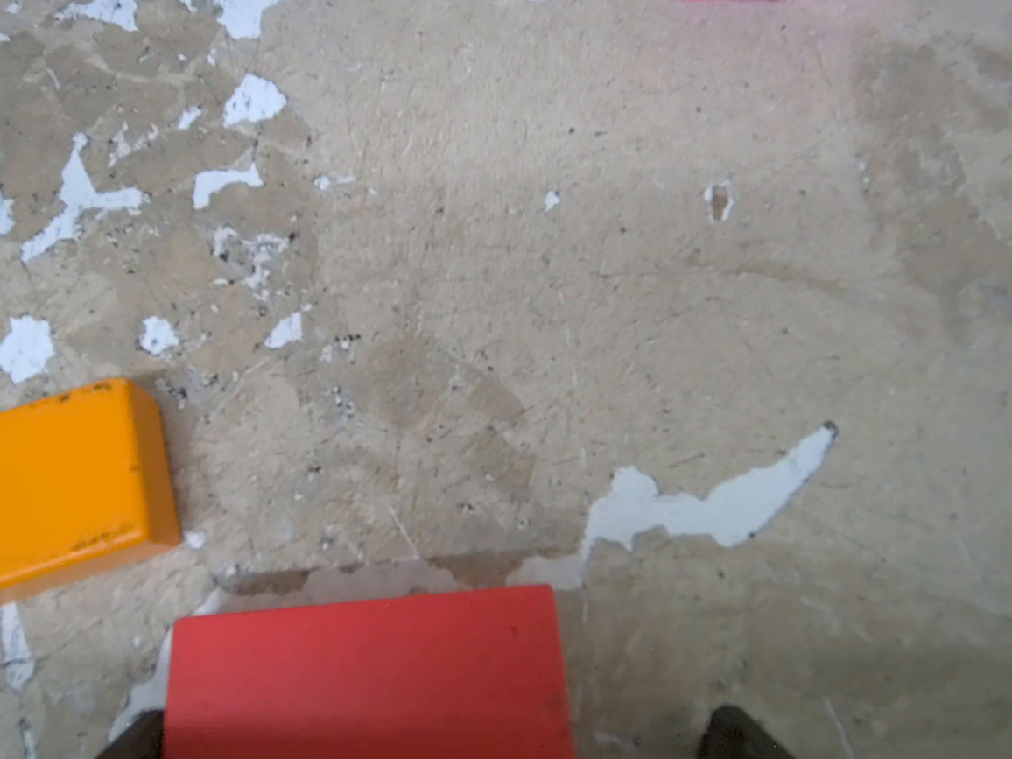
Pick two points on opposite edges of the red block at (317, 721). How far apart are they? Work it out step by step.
Real size ~ 5.8 cm
Endpoints: (164, 737), (567, 697)
Apparent size = sqrt((567 - 164)**2 + (737 - 697)**2) = 405 px
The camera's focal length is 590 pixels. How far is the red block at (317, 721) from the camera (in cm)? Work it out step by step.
Depth = focal length * real size / apparent size = 590 * 5.8 / 405 = 8.4 cm
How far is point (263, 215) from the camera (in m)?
0.132
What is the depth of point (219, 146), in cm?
13.8
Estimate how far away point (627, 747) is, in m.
0.099
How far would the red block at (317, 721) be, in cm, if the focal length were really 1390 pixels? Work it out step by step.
Depth = focal length * real size / apparent size = 1390 * 5.8 / 405 = 19.9 cm
